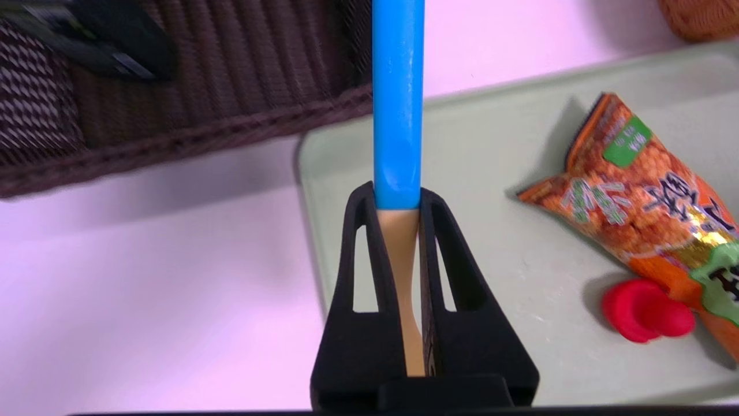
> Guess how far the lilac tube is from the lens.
no lilac tube in this image
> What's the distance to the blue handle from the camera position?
~0.100 meters
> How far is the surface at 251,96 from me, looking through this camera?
~0.300 meters
